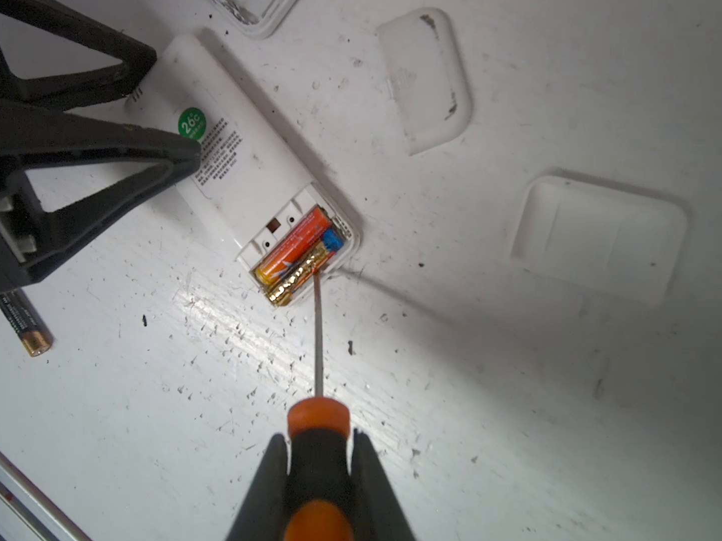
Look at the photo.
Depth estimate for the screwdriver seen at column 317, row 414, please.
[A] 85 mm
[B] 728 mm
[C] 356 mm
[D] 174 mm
A
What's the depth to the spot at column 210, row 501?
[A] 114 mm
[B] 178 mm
B
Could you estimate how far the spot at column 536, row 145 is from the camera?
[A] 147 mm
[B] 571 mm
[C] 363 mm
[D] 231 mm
A
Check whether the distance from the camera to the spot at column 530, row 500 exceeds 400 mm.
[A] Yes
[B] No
B
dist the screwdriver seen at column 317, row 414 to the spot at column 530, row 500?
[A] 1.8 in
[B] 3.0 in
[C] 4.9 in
C
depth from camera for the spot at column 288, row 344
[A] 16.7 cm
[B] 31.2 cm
A
